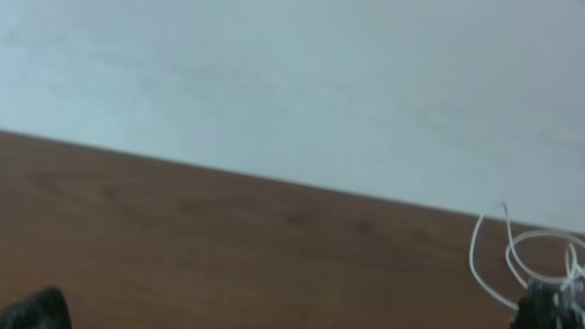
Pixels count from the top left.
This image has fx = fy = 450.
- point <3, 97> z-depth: 0.64 m
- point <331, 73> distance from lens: 0.59 m
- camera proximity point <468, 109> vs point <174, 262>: point <174, 262>
